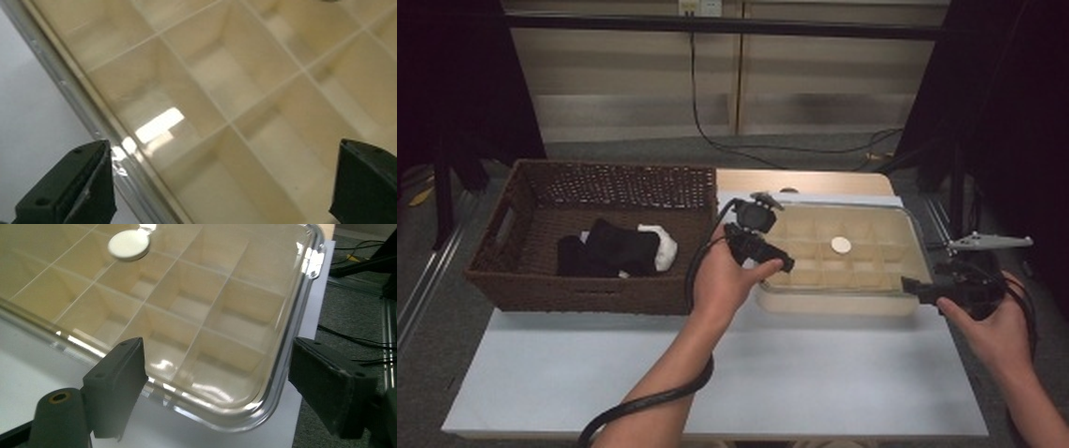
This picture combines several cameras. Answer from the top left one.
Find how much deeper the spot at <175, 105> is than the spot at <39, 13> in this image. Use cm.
Roughly 7.8 cm
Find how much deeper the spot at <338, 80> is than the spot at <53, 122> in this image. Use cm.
Roughly 4.5 cm
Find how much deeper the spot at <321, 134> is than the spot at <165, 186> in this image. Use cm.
Roughly 8.6 cm
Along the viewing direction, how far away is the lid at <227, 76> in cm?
Roughly 24.2 cm
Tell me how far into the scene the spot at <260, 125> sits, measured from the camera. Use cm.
Roughly 22.9 cm
